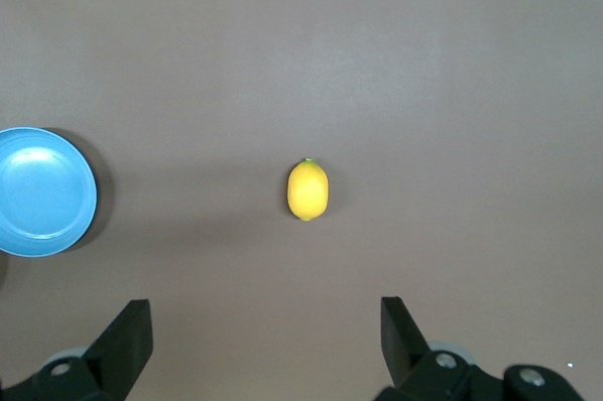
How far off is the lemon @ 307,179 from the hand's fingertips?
~39.2 centimeters
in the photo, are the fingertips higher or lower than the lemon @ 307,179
lower
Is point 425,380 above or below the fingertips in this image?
below
